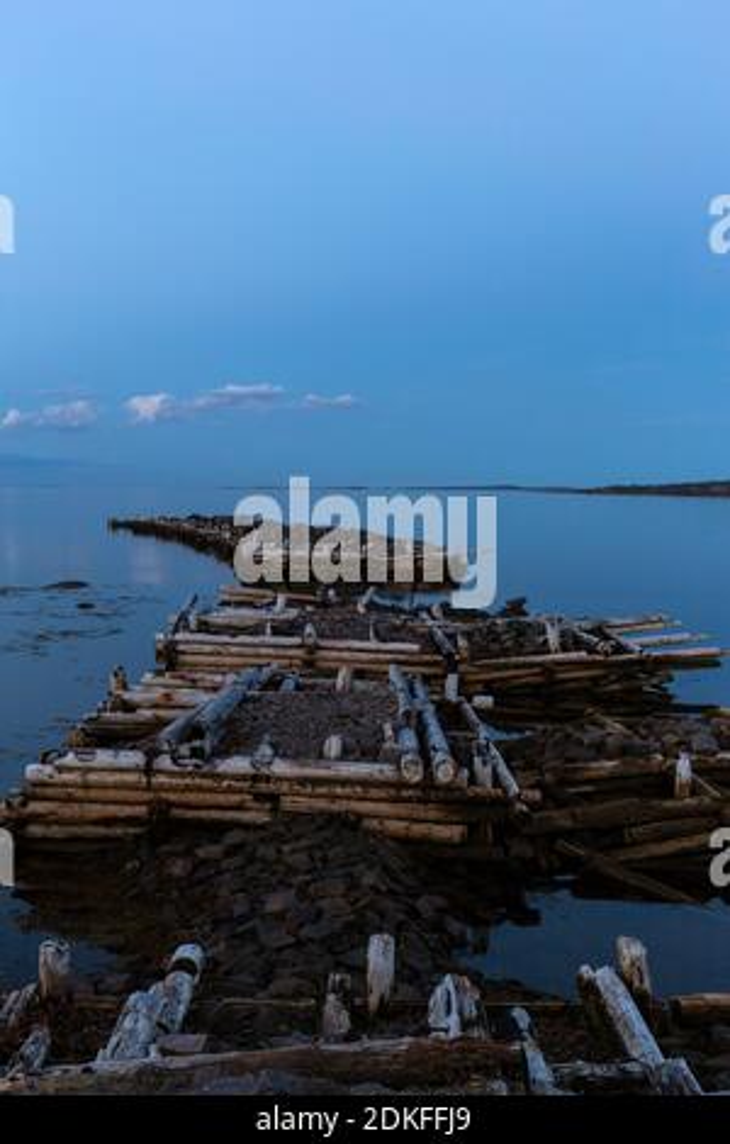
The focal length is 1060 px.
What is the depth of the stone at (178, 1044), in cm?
604.7
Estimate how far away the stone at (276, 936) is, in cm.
925.8
